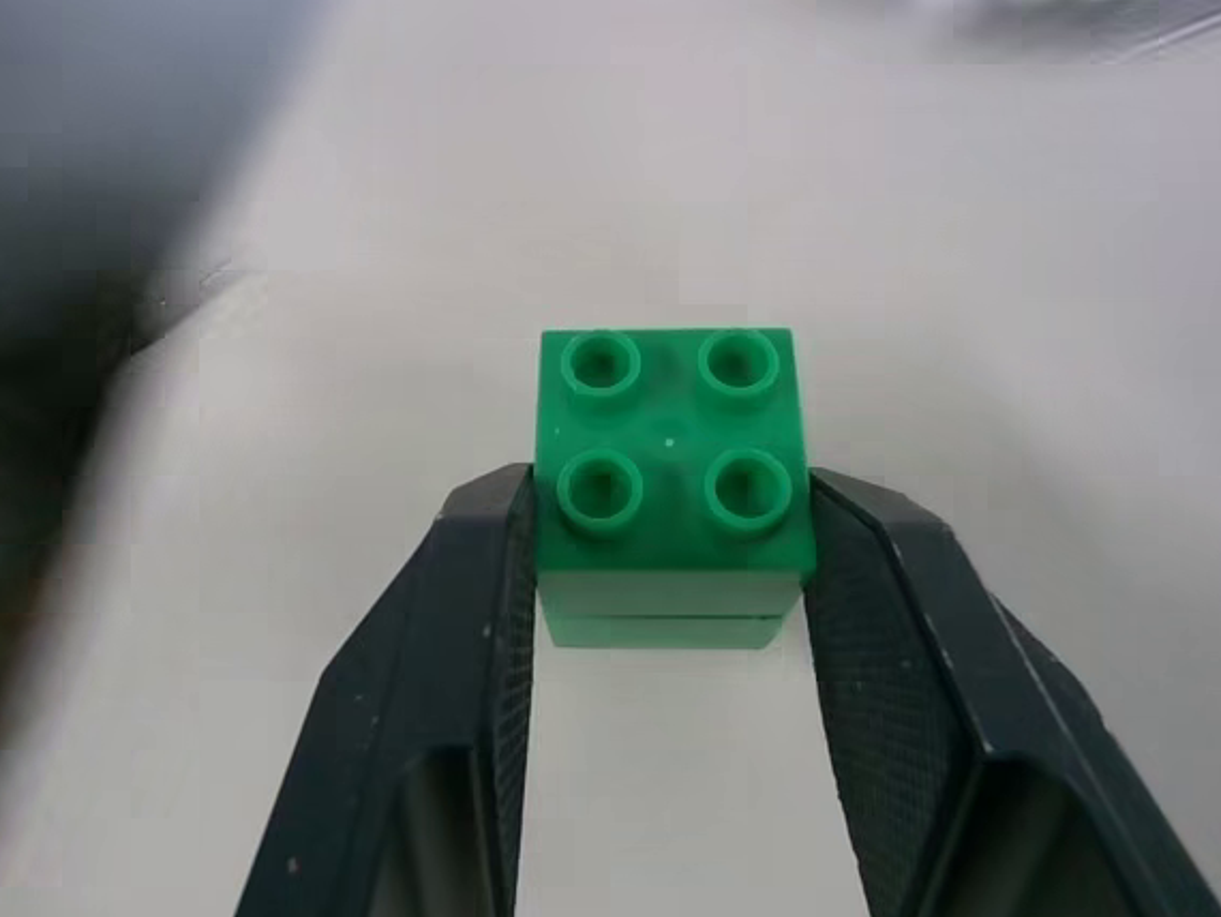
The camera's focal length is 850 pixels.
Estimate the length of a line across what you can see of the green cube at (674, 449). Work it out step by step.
True span ~ 4.1 cm
Edges: (674, 328), (674, 648)
Span in pixels = 648 - 328 = 320 px
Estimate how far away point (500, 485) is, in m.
0.091
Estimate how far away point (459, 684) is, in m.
0.063
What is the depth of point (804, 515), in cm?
9.3
